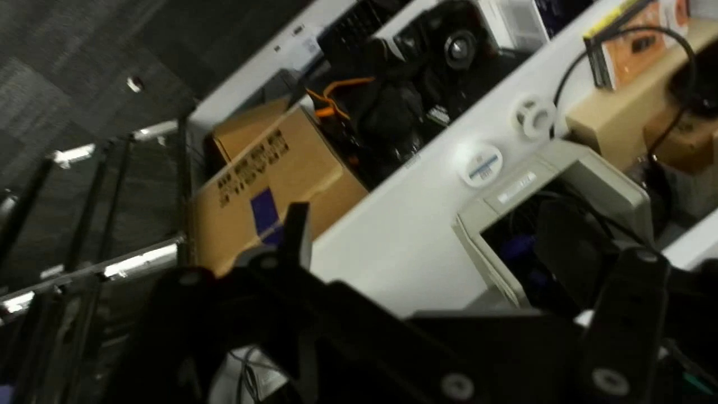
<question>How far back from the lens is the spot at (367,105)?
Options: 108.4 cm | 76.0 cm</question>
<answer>76.0 cm</answer>
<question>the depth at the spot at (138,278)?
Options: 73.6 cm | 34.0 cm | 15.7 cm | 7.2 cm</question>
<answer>73.6 cm</answer>
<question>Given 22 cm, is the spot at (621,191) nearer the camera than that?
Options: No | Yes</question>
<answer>No</answer>
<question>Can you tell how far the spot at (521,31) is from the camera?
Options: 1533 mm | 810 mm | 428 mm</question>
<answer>810 mm</answer>
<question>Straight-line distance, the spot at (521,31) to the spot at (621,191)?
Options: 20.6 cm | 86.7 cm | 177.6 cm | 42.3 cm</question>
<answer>42.3 cm</answer>
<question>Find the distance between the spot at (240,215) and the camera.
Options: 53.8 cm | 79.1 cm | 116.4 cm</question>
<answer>79.1 cm</answer>
